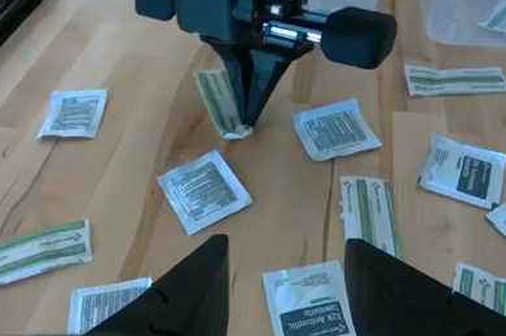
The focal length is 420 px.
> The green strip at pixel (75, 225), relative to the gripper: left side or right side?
left
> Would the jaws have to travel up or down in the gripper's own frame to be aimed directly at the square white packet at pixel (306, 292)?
down
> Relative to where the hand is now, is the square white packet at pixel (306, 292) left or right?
right
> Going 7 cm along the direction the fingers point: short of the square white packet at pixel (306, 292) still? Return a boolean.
true
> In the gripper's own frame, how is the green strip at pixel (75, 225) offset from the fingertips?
left: 13.7 cm / down: 7.5 cm / forward: 17.1 cm
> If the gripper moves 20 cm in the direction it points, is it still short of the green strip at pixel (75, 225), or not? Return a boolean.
false
